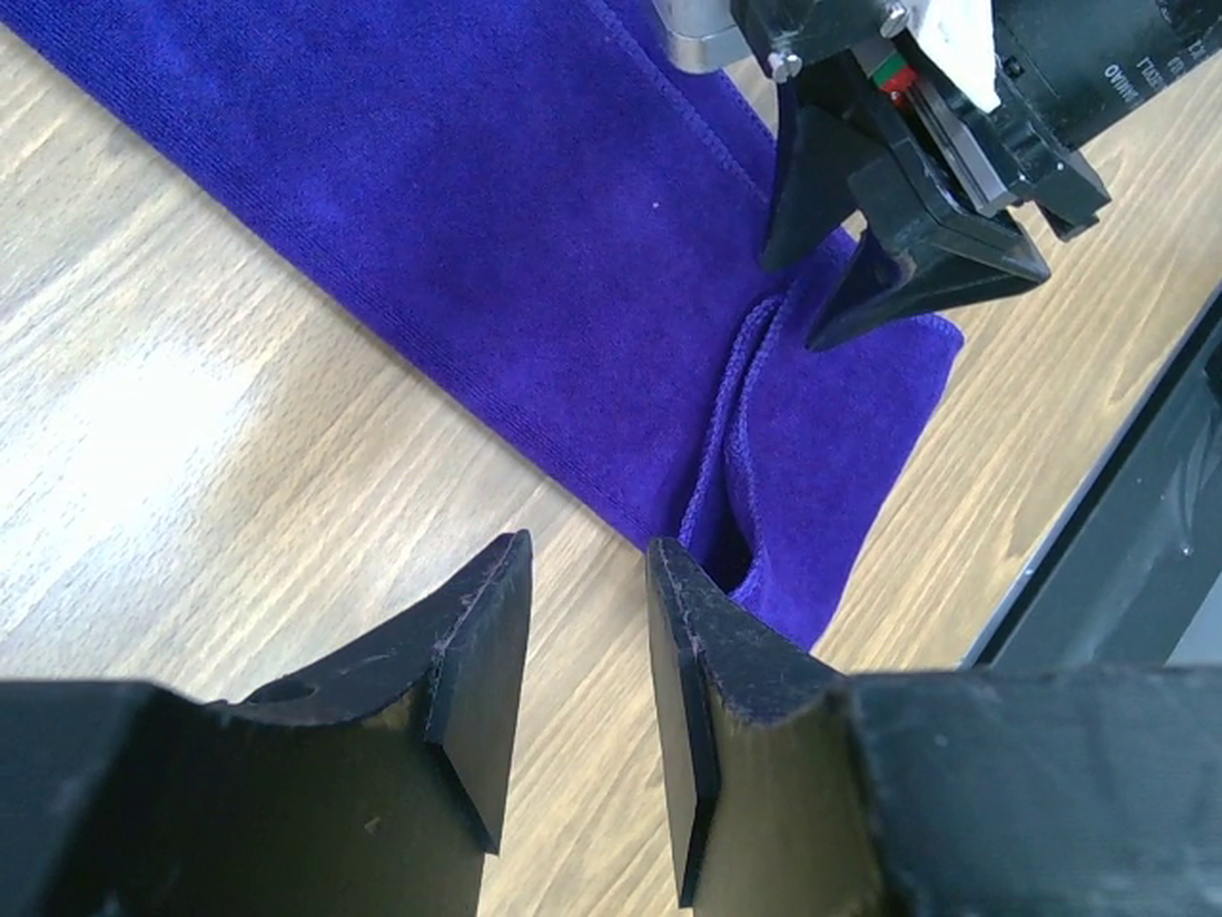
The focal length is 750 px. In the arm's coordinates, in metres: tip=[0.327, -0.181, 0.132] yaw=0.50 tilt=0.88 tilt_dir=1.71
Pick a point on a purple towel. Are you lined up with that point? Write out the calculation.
Purple towel: pixel (531, 201)
Where the gripper would land, going straight down: (465, 490)
Offset right in the picture ~ 0.022 m
Offset up in the picture ~ 0.097 m
Picture right, in the arm's axes = (cos(yaw), sin(yaw)) = (cos(0.50), sin(0.50)) = (0.878, 0.479)
Picture up, in the arm's axes = (-sin(yaw), cos(yaw)) = (-0.479, 0.878)
Move = offset right * picture right + offset up * picture up = 0.022 * (0.878, 0.479) + 0.097 * (-0.479, 0.878) = (-0.027, 0.096) m
Goal = tip + move = (0.327, -0.181) + (-0.027, 0.096) = (0.300, -0.085) m
Length of the move = sqrt((-0.027)**2 + 0.096**2) = 0.100 m
Lined up (within 0.02 m)? 0.100 >= 0.02, so no
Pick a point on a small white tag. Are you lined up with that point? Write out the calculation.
Small white tag: pixel (951, 29)
Where the gripper would land, going straight down: (465, 490)
Offset right in the picture ~ 0.066 m
Offset up in the picture ~ 0.101 m
Picture right, in the arm's axes = (cos(yaw), sin(yaw)) = (cos(0.50), sin(0.50)) = (0.878, 0.479)
Picture up, in the arm's axes = (-sin(yaw), cos(yaw)) = (-0.479, 0.878)
Move = offset right * picture right + offset up * picture up = 0.066 * (0.878, 0.479) + 0.101 * (-0.479, 0.878) = (0.010, 0.120) m
Goal = tip + move = (0.327, -0.181) + (0.010, 0.120) = (0.337, -0.061) m
Length of the move = sqrt(0.010**2 + 0.120**2) = 0.120 m
Lined up (within 0.02 m)? 0.120 >= 0.02, so no
